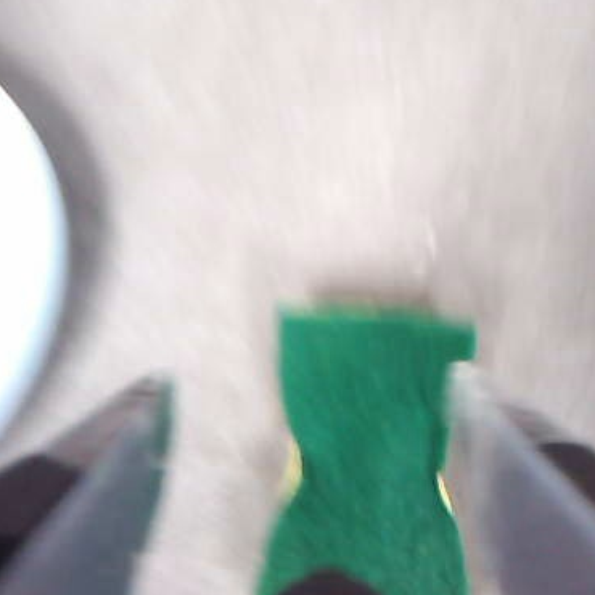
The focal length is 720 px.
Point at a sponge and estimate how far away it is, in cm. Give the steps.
Position in the image: (365, 517)
Edges: (364, 583), (372, 311)
Size in the image = sqrt((372 - 364)^2 + (583 - 311)^2) = 272 px
Actual size ≈ 8.2 cm
Distance from the camera = focal length * actual size / size in the image = 720 * 8.2 / 272 = 21.7 cm
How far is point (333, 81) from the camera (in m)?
0.30
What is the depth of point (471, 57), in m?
0.30
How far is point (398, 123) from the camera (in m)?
0.29
